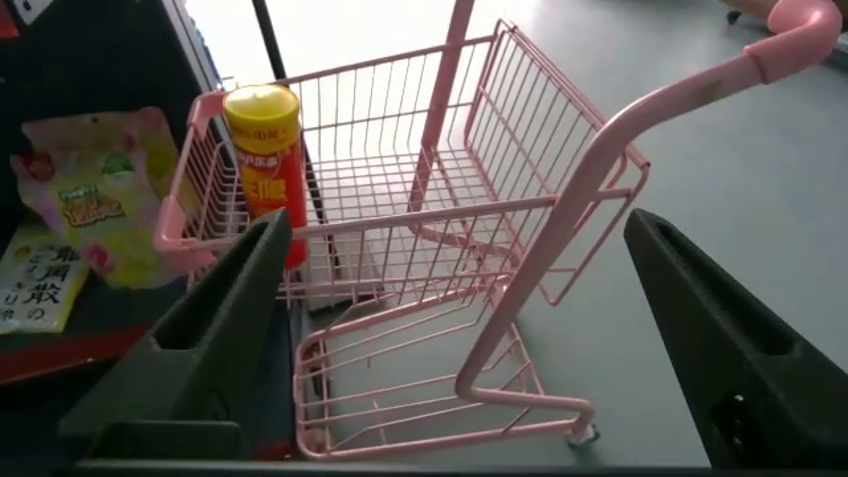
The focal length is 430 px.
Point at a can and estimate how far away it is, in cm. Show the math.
Location: (260, 106)
Edge pixels: (237, 159), (300, 154)
Apparent span = √((300 - 237)² + (159 - 154)²) = 63 px
True span ≈ 6.0 cm
Distance = focal length × true span / apparent span = 430 × 6.0 / 63 = 41.0 cm
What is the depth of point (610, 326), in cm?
116.9
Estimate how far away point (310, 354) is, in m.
1.015
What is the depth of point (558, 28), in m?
2.512
